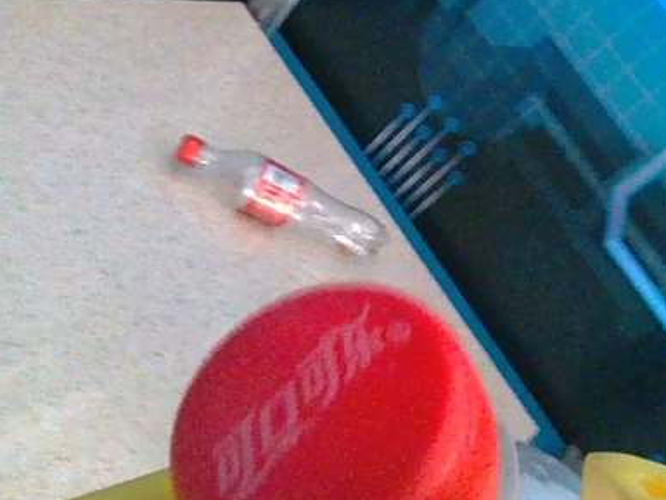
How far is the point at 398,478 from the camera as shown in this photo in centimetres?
5.9

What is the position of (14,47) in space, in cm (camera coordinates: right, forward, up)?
(-30.6, 68.6, 19.6)

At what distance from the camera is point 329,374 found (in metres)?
0.064

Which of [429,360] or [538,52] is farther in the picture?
[538,52]

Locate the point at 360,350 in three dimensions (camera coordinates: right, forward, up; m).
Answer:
(0.003, 0.065, -0.010)

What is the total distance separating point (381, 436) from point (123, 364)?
54.3 cm

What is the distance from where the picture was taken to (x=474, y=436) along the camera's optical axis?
6.3 cm

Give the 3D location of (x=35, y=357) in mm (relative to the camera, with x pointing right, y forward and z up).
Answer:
(-222, 535, -81)

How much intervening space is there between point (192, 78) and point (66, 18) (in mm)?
143

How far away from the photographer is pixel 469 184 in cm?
84.5

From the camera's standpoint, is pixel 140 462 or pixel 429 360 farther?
pixel 140 462

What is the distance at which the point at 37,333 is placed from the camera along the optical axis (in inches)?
21.47

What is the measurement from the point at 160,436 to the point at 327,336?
52.3cm

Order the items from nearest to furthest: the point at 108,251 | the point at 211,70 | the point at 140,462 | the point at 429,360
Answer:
the point at 429,360 → the point at 140,462 → the point at 108,251 → the point at 211,70

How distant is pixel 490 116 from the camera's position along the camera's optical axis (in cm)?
80.3

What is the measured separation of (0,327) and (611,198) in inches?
23.88

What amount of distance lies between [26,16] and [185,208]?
255 millimetres

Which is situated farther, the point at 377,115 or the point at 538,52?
the point at 377,115

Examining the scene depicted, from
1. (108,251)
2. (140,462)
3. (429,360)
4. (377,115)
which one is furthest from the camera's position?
(377,115)

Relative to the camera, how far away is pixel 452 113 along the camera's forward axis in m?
0.836

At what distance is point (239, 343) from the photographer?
7.0cm

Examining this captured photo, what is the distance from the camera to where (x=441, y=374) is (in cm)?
6.3

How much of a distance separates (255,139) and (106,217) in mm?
232
